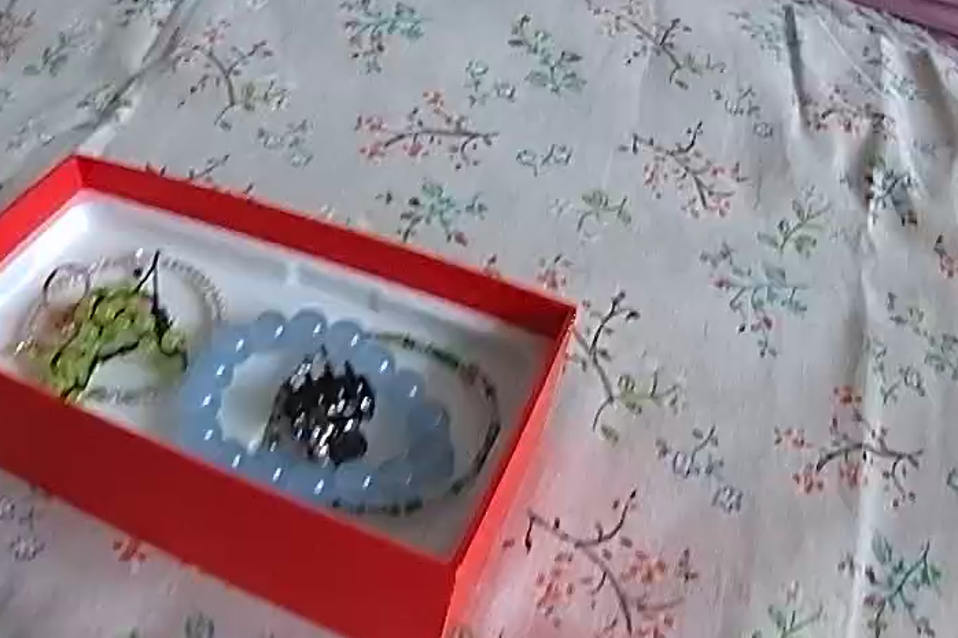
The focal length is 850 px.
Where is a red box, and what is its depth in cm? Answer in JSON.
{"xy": [391, 593], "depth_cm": 19.5}
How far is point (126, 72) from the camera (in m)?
0.391
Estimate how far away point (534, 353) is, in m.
0.234
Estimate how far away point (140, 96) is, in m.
0.374
